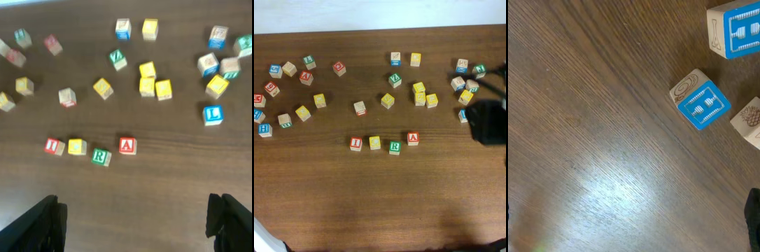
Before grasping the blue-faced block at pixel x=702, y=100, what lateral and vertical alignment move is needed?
6.0 centimetres right, 1.7 centimetres up
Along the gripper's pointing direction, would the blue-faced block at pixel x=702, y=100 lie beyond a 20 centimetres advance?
No
